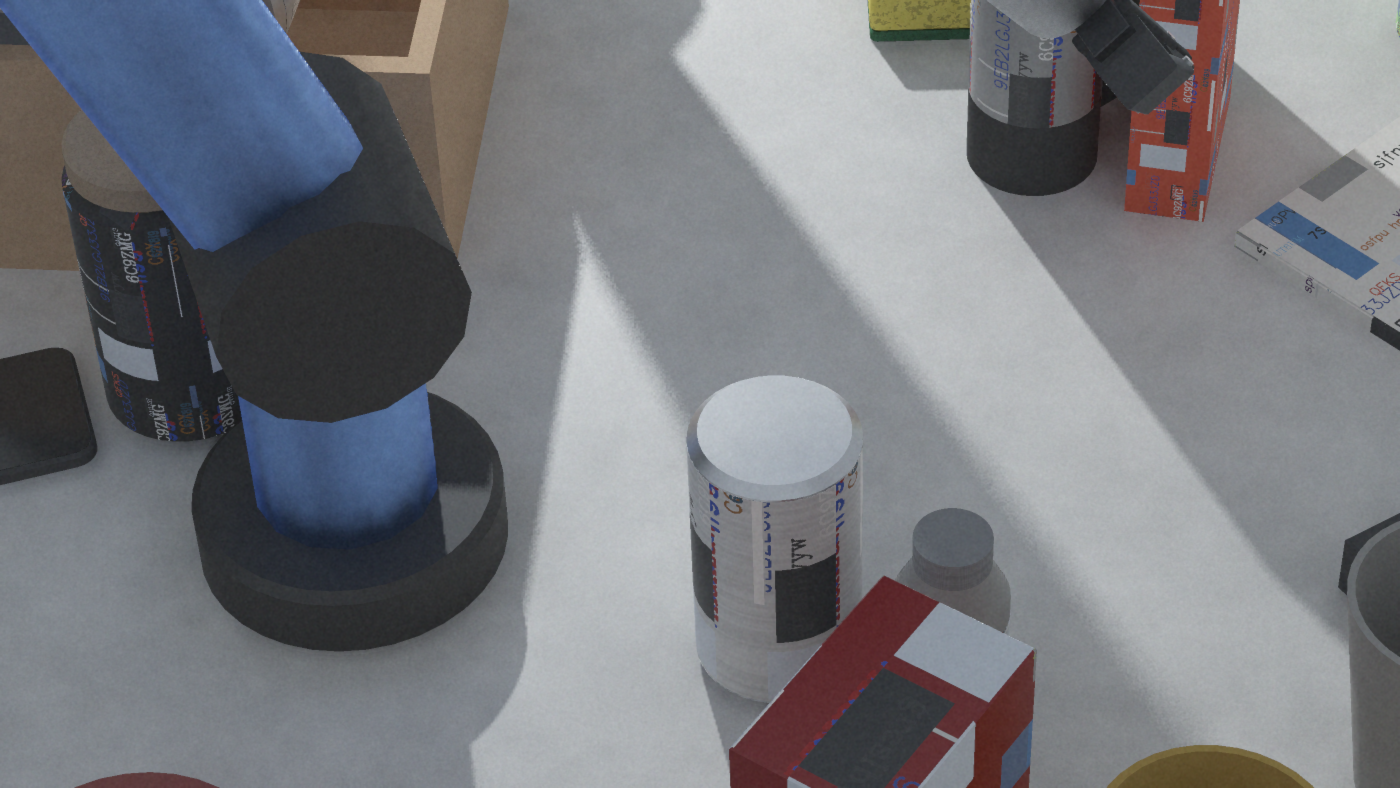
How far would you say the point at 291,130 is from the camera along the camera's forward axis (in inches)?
48.23

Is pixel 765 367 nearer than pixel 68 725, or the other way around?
pixel 68 725

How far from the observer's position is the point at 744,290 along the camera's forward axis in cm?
151.8

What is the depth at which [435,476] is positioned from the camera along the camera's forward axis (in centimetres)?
138.2

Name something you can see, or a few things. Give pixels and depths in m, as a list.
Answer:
- can [772, 527]: 1.272 m

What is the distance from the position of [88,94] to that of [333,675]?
0.285m

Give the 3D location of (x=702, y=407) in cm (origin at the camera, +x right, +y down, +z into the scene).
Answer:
(0.1, 0.5, 129.4)

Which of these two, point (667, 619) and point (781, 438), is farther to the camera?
point (667, 619)

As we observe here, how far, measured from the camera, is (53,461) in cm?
144.5

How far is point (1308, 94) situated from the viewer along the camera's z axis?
1603mm

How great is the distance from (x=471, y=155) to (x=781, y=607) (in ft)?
1.157

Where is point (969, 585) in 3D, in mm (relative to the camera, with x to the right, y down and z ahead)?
(99, 71, 1269)

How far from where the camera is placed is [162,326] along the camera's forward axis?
1.406 meters

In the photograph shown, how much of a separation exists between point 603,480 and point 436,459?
7.7cm

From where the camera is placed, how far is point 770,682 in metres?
1.333

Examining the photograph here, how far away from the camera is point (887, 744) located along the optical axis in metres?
1.120

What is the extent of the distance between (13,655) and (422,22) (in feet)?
1.047
